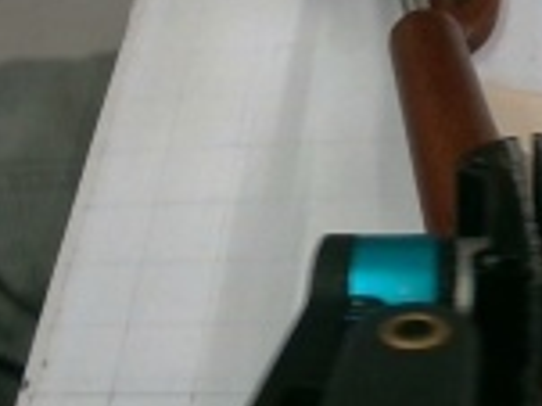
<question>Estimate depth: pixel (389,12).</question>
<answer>~26.8 centimeters</answer>
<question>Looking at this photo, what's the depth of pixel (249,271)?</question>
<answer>~23.6 centimeters</answer>
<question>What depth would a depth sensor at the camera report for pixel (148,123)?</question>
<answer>~27.4 centimeters</answer>
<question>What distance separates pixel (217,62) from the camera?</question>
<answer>~27.9 centimeters</answer>
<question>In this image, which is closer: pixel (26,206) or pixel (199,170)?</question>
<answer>pixel (199,170)</answer>
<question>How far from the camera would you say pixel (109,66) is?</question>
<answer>~37.2 centimeters</answer>
